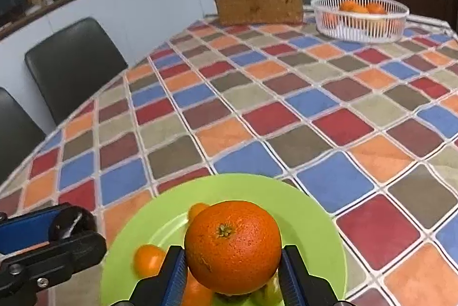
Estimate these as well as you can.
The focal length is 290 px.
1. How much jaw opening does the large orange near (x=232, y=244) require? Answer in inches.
1.6 inches
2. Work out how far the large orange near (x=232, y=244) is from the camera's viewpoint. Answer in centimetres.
11.1 centimetres
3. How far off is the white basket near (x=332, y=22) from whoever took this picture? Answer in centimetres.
63.1 centimetres
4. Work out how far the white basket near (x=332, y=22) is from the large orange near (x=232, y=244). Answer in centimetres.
70.3 centimetres
